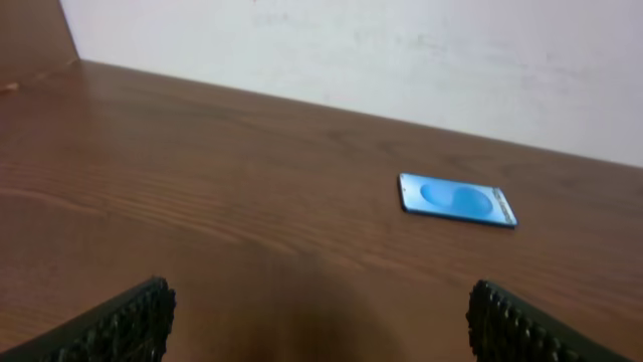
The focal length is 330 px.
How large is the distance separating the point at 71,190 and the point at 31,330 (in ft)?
0.545

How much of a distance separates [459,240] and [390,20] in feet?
1.144

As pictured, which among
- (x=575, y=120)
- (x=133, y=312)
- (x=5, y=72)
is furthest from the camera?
(x=575, y=120)

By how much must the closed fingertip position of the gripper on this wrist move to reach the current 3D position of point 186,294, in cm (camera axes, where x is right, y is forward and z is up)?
(-12.4, 19.9, -6.8)

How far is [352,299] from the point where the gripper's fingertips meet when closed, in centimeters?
23.5

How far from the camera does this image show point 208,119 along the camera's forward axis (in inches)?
20.49

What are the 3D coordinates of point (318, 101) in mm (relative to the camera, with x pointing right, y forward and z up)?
(-9, 608, 149)

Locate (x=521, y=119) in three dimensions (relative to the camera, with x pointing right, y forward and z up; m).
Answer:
(0.355, 0.581, 0.112)

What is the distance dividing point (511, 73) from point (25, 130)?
2.387 ft

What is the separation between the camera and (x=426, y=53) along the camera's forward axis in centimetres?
53.3

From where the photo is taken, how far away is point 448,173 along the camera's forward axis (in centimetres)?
49.7

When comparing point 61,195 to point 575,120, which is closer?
point 61,195

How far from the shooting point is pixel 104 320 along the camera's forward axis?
2.65 inches

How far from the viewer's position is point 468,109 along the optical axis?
1.908 ft

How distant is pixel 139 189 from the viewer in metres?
0.383

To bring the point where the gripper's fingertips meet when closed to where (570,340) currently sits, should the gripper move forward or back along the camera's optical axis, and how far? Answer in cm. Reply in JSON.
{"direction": "back", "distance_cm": 3.4}

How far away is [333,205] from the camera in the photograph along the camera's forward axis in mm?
410

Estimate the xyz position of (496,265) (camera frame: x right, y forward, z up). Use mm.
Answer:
(198, 371, -97)

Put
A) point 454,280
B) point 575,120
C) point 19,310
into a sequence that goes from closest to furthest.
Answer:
point 19,310 < point 454,280 < point 575,120

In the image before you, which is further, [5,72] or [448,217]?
[5,72]

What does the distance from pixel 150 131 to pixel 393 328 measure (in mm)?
418

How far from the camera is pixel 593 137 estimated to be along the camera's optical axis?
58.5cm

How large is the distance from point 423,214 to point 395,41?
290 mm

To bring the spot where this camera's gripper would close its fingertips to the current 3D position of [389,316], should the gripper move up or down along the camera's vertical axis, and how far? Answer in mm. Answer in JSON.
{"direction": "down", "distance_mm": 93}

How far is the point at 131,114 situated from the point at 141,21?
181mm

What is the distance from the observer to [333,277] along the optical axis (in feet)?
1.087

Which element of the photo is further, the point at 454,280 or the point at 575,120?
the point at 575,120
